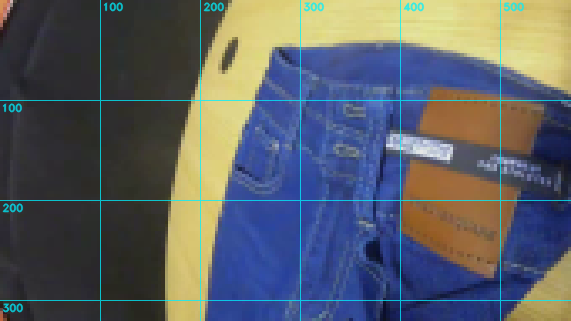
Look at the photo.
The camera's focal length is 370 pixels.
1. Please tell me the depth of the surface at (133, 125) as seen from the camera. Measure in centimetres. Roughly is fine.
About 50 centimeters.
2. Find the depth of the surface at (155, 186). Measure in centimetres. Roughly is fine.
About 56 centimeters.
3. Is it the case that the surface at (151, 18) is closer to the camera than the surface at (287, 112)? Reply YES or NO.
NO.
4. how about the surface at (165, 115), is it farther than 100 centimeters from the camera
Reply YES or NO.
NO.
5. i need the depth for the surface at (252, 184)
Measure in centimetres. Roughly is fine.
About 29 centimeters.
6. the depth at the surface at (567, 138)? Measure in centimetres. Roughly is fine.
About 9 centimeters.
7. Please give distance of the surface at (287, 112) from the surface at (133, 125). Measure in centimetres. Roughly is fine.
About 34 centimeters.
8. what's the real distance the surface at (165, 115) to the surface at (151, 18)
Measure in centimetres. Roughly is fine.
About 17 centimeters.
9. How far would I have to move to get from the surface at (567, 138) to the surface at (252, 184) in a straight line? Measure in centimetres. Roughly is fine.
About 23 centimeters.
